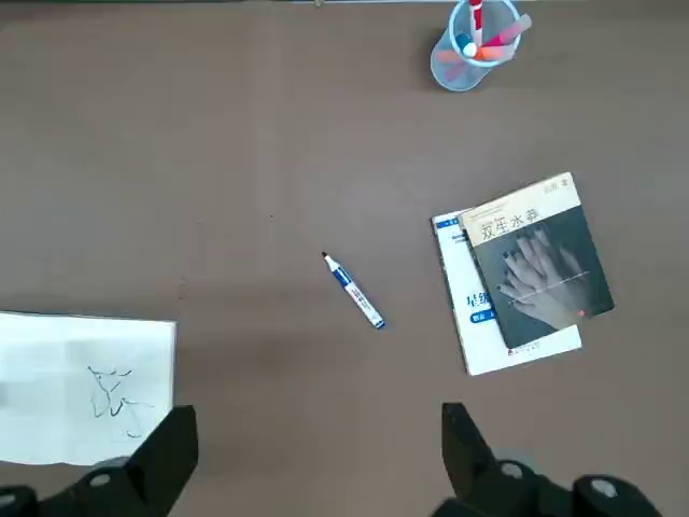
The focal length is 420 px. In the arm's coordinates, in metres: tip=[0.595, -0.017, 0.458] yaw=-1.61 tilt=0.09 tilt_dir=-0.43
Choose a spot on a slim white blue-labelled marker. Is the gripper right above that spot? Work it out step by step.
Slim white blue-labelled marker: at (342, 277)
Spot straight below the gripper: (330, 289)
Offset right in the image ≈ 0.017 m
Offset up in the image ≈ 0.018 m
Image right, in the arm's axes = (cos(yaw), sin(yaw)) = (cos(-1.61), sin(-1.61)) = (-0.039, -0.999)
Image up, in the arm's axes = (-sin(yaw), cos(yaw)) = (0.999, -0.039)
Move = offset right · image right + offset up · image up = 0.017 · (-0.039, -0.999) + 0.018 · (0.999, -0.039) = (0.017, -0.018) m
New position = tip + move = (0.595, -0.017) + (0.017, -0.018) = (0.612, -0.035) m
Distance to move = √(0.017² + (-0.018)²) = 0.025 m
Lined up (within 0.02 m)? 0.025 ≥ 0.02, so no
